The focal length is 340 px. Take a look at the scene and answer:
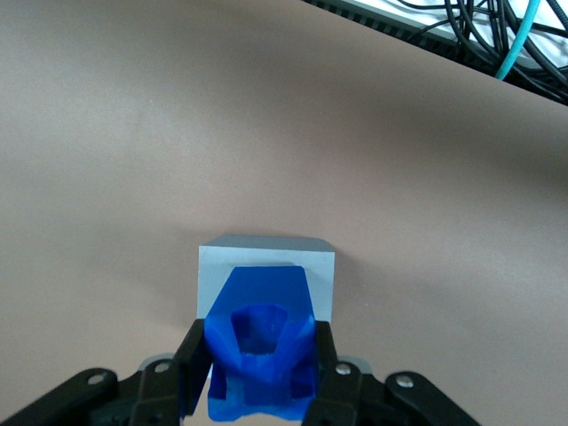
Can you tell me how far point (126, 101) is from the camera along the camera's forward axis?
300 millimetres

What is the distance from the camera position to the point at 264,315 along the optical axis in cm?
15.3

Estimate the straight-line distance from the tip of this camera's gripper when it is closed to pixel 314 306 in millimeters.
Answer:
77

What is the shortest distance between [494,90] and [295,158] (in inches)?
7.35

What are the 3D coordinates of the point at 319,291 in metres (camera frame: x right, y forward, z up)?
(0.020, 0.226, -0.052)

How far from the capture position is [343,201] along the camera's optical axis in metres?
0.302

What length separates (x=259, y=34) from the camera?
0.299m

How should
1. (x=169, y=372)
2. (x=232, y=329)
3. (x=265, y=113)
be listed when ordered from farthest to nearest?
(x=265, y=113) > (x=232, y=329) > (x=169, y=372)

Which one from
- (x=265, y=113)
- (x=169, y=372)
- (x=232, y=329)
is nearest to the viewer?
(x=169, y=372)

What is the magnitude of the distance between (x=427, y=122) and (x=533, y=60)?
0.122m

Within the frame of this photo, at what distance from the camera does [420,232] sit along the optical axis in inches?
11.94

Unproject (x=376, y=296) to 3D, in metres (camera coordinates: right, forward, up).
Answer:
(0.079, 0.305, -0.074)

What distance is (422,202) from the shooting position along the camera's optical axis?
0.303 meters

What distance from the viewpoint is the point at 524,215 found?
303 mm

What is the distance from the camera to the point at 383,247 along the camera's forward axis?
304mm

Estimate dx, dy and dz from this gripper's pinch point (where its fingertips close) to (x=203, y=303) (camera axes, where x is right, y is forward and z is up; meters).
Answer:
(-0.046, 0.070, -0.006)

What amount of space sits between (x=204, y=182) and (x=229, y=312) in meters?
0.180

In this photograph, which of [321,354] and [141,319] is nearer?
[321,354]

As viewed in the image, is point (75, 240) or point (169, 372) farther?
point (75, 240)

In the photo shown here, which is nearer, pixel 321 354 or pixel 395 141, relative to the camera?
pixel 321 354

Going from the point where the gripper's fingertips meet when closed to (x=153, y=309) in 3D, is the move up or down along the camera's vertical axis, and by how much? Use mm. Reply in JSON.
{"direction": "down", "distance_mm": 32}

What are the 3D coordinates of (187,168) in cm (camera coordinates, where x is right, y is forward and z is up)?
(-8.9, 30.2, 4.0)

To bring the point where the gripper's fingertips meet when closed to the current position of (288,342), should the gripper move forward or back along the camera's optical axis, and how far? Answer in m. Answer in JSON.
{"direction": "back", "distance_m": 0.021}

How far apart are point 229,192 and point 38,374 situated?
23.9cm

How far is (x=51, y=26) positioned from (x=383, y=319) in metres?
0.392

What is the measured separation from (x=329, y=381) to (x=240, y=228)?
0.212 metres

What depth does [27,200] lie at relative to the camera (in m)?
0.302
